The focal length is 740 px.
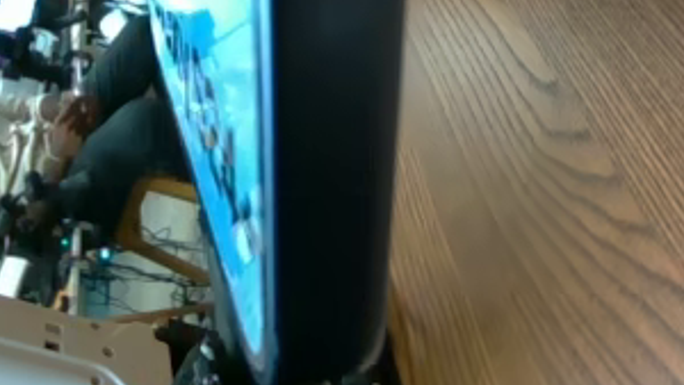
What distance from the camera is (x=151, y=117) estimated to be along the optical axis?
1.78 metres

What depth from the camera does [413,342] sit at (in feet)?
1.56

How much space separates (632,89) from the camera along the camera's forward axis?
35.8 cm

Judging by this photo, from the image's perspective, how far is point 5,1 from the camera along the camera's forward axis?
2630 millimetres

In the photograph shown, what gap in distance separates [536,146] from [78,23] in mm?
2571

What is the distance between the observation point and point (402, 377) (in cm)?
47.8

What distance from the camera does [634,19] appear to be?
36.3 centimetres

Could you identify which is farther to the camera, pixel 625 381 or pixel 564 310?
pixel 564 310

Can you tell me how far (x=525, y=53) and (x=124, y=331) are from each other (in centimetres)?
27.1

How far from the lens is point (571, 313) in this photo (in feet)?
1.21

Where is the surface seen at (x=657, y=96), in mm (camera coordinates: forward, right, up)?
(345, 141, 44)

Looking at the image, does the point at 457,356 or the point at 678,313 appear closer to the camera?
the point at 678,313

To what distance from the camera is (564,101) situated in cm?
39.5

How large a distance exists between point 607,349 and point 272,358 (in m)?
0.31

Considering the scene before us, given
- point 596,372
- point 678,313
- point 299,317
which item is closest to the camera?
point 299,317

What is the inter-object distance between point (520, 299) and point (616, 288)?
0.197ft

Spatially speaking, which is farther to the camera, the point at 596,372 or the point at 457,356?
the point at 457,356

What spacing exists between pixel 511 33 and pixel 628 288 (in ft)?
0.55

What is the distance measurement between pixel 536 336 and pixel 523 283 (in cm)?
2.8

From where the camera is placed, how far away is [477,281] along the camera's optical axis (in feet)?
1.42

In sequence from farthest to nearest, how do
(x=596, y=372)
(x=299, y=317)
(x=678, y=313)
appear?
(x=596, y=372) → (x=678, y=313) → (x=299, y=317)

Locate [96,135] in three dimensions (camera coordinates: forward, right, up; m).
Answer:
(1.800, -0.615, 0.142)

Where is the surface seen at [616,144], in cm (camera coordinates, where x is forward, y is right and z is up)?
(36.1, 12.8, 2.4)
